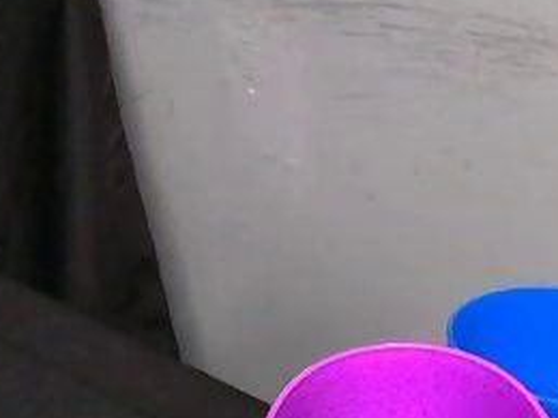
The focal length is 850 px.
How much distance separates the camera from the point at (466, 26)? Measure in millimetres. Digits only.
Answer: 615
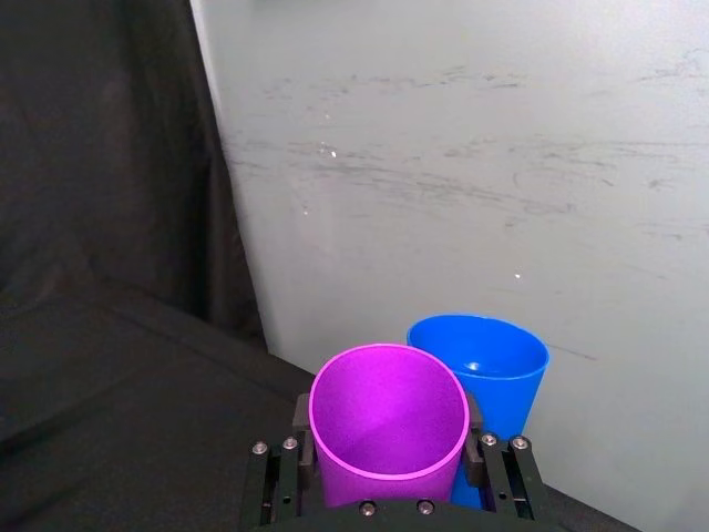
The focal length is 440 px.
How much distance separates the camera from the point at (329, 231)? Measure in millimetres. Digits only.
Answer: 787
